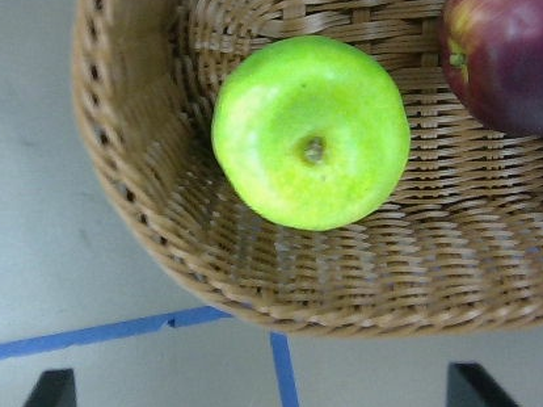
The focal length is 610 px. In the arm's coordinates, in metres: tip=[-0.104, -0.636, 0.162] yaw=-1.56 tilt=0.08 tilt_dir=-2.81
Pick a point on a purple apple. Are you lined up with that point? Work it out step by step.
Purple apple: at (534, 30)
Where the gripper would land: (230, 226)
Error right in the picture ≈ 0.113 m
Error up in the picture ≈ 0.089 m
Picture right, in the arm's axes = (cos(yaw), sin(yaw)) = (cos(-1.56), sin(-1.56)) = (0.011, -1.000)
Picture up, in the arm's axes = (-sin(yaw), cos(yaw)) = (1.000, 0.011)
Move = error right * picture right + error up * picture up = 0.113 * (0.011, -1.000) + 0.089 * (1.000, 0.011) = (0.090, -0.112) m
New position = tip + move = (-0.104, -0.636) + (0.090, -0.112) = (-0.014, -0.748) m
Length of the move = sqrt(0.090^2 + (-0.112)^2) = 0.144 m
Lined up (within 0.02 m)? 0.144 >= 0.02, so no
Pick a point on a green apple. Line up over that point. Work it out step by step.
Green apple: at (310, 122)
Where the gripper would land: (230, 226)
Error right in the picture ≈ 0.030 m
Error up in the picture ≈ 0.056 m
Picture right, in the arm's axes = (cos(yaw), sin(yaw)) = (cos(-1.56), sin(-1.56)) = (0.011, -1.000)
Picture up, in the arm's axes = (-sin(yaw), cos(yaw)) = (1.000, 0.011)
Move = error right * picture right + error up * picture up = 0.030 * (0.011, -1.000) + 0.056 * (1.000, 0.011) = (0.056, -0.029) m
New position = tip + move = (-0.104, -0.636) + (0.056, -0.029) = (-0.048, -0.665) m
Length of the move = sqrt(0.056^2 + (-0.029)^2) = 0.063 m
Lined up to begin with (within 0.02 m)? 0.063 >= 0.02, so no
